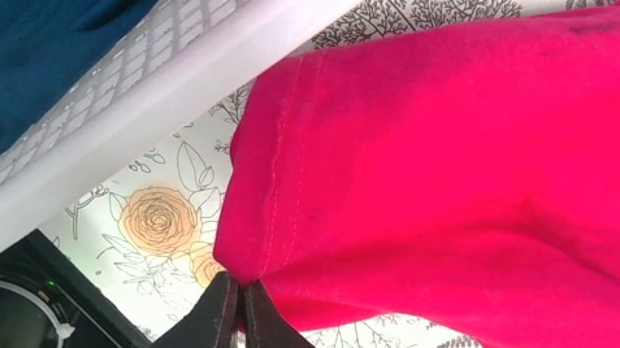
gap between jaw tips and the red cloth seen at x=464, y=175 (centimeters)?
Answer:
Close to 13.1 centimeters.
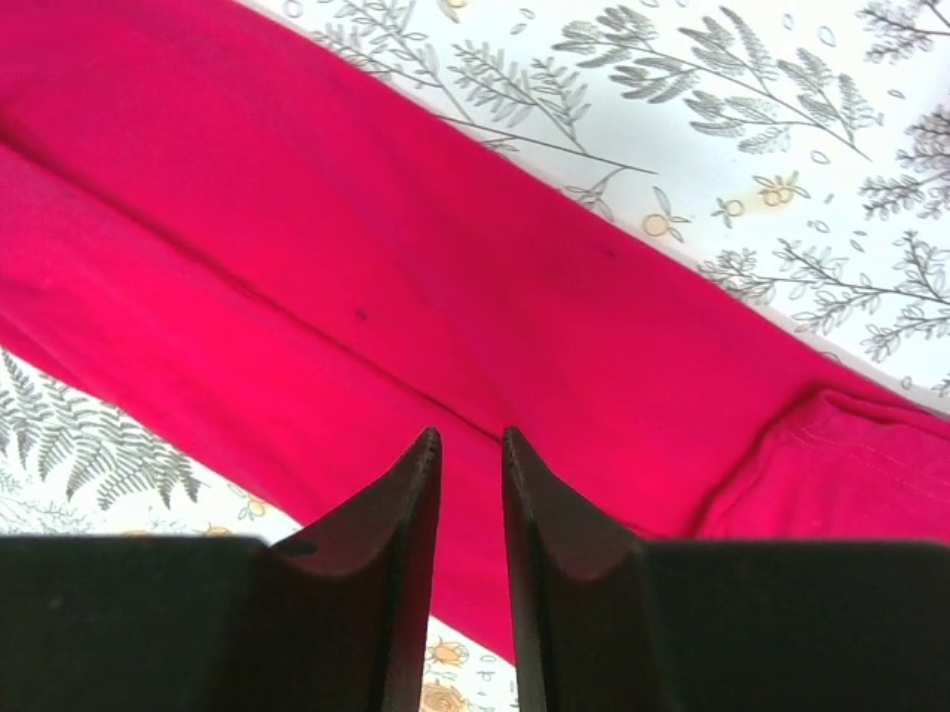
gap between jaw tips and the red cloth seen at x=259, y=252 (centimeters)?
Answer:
Close to 14.8 centimeters.
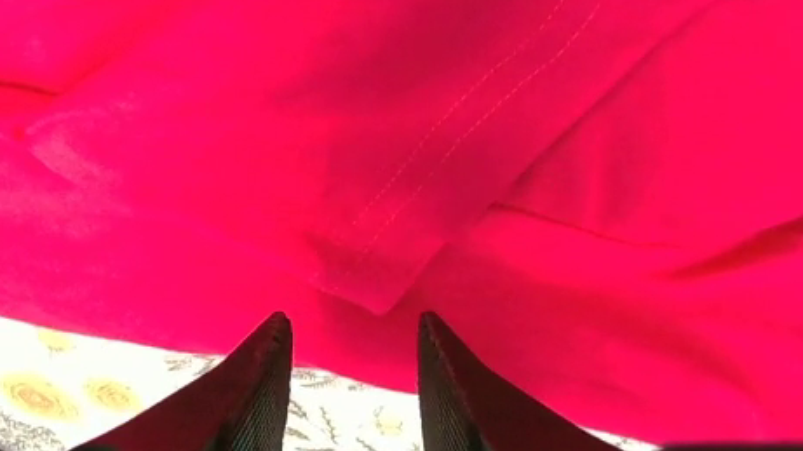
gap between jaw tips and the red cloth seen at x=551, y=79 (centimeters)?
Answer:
Close to 6.6 centimeters.
